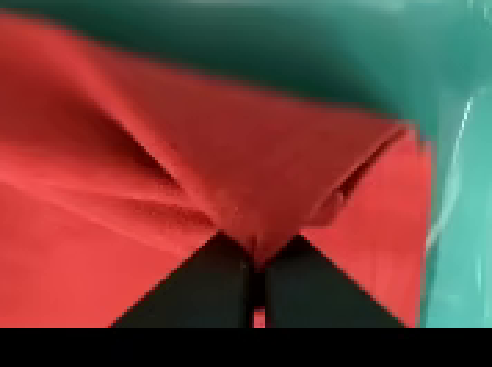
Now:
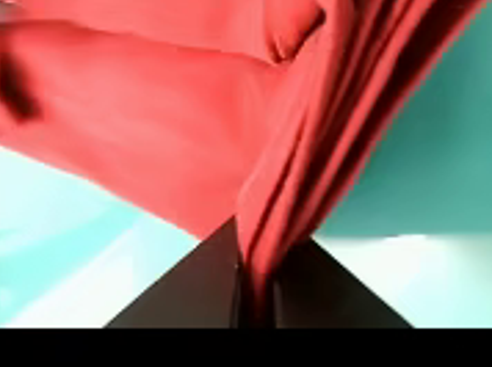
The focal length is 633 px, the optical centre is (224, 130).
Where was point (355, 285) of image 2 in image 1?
on the gripper
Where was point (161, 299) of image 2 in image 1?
on the gripper
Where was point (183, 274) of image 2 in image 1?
on the gripper
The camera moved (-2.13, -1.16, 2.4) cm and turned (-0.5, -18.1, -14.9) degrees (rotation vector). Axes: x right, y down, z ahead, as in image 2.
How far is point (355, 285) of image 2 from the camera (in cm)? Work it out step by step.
Same point in image 1: it moves with the camera, so can't triangulate
Estimated depth ≈ 14.5 cm
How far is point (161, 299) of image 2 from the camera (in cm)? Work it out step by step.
Same point in image 1: it moves with the camera, so can't triangulate
Estimated depth ≈ 13.8 cm
